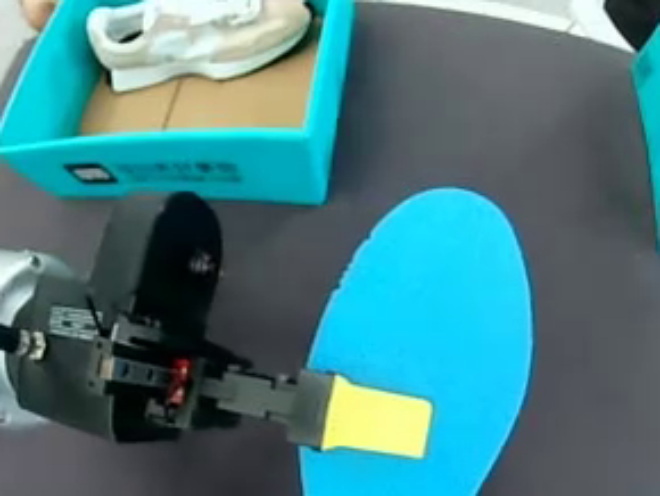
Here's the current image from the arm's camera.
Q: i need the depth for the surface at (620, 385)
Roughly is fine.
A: about 18 inches
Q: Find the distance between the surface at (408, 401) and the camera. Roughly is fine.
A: about 7 inches
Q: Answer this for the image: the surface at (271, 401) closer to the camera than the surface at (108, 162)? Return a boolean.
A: true
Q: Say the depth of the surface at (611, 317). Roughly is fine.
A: about 18 inches
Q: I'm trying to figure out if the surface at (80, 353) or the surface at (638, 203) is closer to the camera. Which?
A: the surface at (80, 353)
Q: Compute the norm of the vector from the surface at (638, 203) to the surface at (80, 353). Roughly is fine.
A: about 24 inches
